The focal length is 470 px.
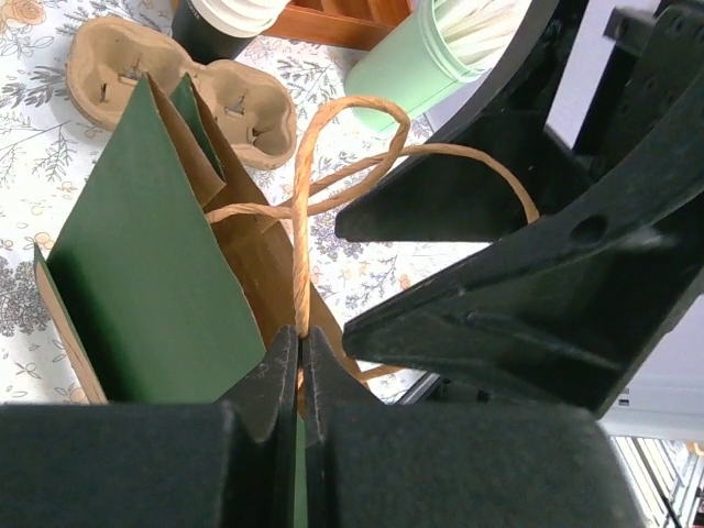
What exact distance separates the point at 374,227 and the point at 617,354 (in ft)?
0.34

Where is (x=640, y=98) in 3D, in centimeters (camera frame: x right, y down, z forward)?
(8.1, -4.7, 14.1)

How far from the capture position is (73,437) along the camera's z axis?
0.103 ft

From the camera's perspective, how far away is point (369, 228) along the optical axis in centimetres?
20.6

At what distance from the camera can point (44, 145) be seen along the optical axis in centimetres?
38.6

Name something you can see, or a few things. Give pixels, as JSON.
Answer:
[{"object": "brown pulp carrier", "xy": [176, 77]}]

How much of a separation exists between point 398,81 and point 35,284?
0.45 m

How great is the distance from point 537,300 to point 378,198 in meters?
0.08

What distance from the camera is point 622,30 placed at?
15.6 centimetres

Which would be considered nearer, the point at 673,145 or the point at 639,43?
the point at 673,145

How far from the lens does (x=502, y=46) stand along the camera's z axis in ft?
1.77

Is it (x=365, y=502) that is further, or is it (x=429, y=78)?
(x=429, y=78)

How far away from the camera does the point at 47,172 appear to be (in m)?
0.38

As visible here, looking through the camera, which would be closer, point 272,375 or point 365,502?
point 365,502

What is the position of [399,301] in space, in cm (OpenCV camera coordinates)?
(1.4, 1.1, 14.3)

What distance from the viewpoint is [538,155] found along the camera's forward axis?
0.625ft

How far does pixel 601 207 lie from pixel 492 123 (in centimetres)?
7.5

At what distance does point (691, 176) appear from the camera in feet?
0.33
